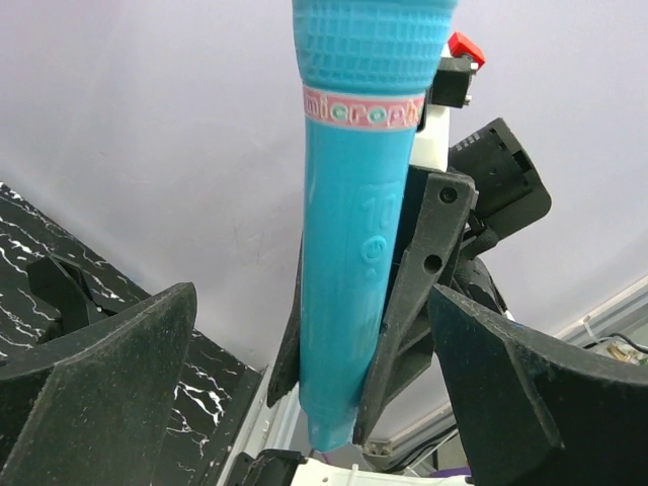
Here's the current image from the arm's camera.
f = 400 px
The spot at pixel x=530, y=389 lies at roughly 81 millimeters from the camera.
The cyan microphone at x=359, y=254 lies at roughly 131 millimeters from the camera.
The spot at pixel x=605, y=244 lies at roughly 553 millimeters from the camera.
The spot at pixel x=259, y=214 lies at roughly 611 millimeters from the camera.
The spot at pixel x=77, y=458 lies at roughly 77 millimeters from the camera.
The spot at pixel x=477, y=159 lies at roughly 259 millimeters from the camera.
